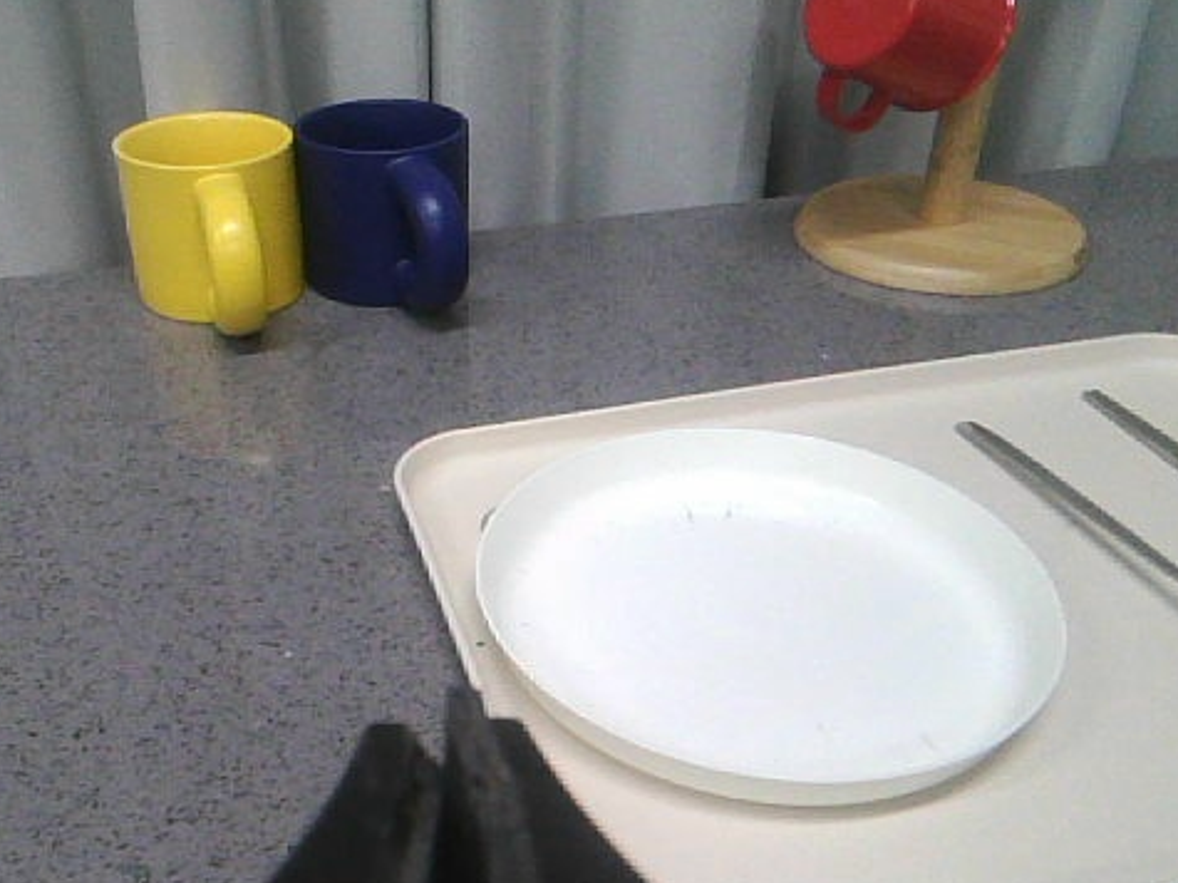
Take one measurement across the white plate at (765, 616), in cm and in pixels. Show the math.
Physical span ≈ 18.2 cm
Edges: (478, 568), (1063, 665)
Span in the image = √((1063 − 478)² + (665 − 568)²) = 593 px
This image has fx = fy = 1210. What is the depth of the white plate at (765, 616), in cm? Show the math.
Distance from the camera = focal length × physical span / span in the image = 1210 × 18.2 / 593 = 37.1 cm
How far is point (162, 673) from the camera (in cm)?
39.6
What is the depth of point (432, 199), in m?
0.563
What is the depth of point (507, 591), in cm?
41.7
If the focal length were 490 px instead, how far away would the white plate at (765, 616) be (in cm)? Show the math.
Distance from the camera = focal length × physical span / span in the image = 490 × 18.2 / 593 = 15.0 cm
